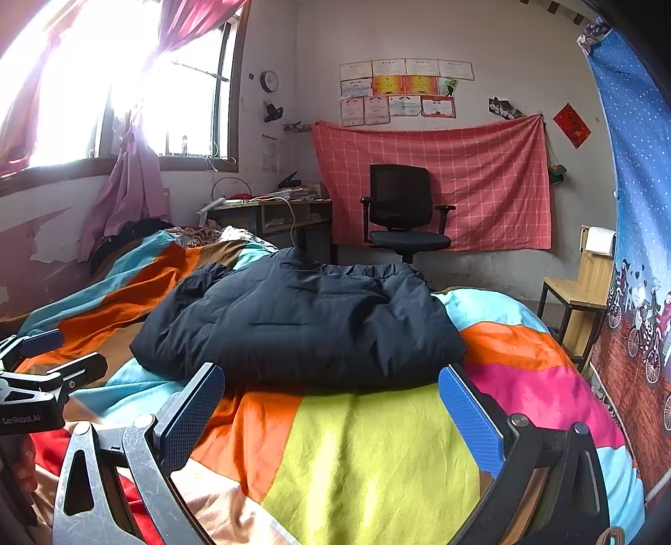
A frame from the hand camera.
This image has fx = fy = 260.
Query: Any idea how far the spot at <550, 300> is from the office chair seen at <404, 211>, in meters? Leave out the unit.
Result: 1.517
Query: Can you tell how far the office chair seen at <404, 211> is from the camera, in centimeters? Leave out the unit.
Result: 171.4
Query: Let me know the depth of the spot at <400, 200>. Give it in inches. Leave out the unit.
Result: 66.7
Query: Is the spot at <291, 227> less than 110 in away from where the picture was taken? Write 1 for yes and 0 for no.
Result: 1
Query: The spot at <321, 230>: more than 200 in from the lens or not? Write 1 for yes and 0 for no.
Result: 0
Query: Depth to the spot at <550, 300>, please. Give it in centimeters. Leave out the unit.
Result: 162.4
